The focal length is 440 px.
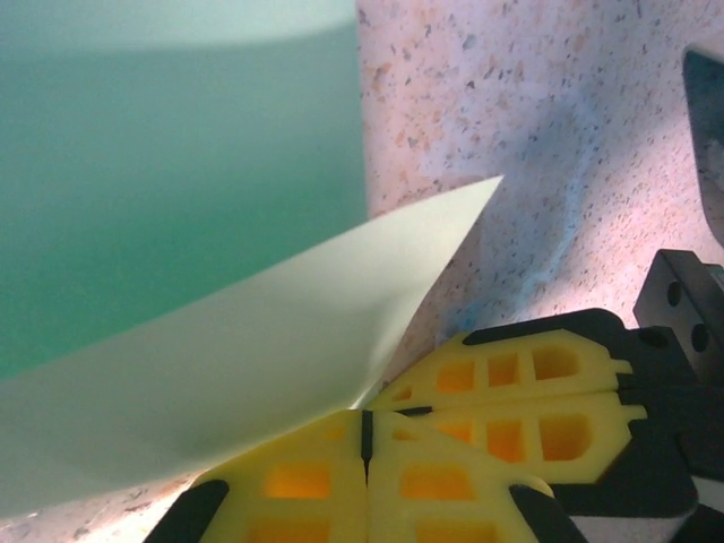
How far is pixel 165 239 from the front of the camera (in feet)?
0.205

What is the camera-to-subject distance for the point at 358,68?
0.070 m

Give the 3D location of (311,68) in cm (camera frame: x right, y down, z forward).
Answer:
(-0.7, -3.0, 6.5)

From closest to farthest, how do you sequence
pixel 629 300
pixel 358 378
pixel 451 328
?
1. pixel 358 378
2. pixel 451 328
3. pixel 629 300

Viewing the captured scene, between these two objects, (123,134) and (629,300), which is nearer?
(123,134)

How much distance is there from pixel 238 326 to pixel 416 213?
0.137ft

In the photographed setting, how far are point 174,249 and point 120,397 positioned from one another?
0.025m

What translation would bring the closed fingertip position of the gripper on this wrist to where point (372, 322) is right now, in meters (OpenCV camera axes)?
(0.001, -0.023, 0.002)

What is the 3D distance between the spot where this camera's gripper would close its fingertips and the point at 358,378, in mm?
13

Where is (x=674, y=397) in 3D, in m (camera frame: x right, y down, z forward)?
(0.061, 0.025, 0.085)

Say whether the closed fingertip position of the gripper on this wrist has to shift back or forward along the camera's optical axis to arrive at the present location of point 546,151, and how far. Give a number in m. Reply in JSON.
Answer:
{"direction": "forward", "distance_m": 0.026}

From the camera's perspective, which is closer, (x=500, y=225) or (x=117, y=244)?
(x=117, y=244)

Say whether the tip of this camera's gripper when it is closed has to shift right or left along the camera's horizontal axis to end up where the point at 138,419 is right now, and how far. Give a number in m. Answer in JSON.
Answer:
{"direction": "left", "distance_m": 0.038}

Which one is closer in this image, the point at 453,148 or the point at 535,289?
the point at 453,148

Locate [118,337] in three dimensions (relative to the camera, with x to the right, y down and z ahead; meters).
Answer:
(-0.036, 0.010, 0.064)

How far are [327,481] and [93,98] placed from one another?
0.060m

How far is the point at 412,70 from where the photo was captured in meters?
0.077

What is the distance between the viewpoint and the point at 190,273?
67mm

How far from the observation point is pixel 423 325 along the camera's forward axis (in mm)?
116

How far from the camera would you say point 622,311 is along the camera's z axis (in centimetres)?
24.8

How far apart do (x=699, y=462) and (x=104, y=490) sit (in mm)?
100

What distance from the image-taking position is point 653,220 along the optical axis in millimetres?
211

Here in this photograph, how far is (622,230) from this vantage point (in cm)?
18.8

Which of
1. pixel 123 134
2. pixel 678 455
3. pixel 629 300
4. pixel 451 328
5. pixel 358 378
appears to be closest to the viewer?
pixel 123 134

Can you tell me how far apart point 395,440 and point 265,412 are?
1.12 inches

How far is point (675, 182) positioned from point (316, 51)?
21.5 cm

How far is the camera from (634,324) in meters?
0.278
